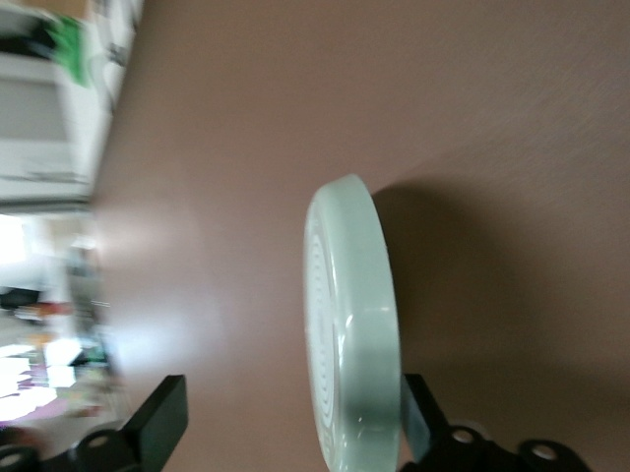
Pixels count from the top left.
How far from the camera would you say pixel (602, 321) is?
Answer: 17.3 centimetres
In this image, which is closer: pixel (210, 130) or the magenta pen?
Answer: not visible
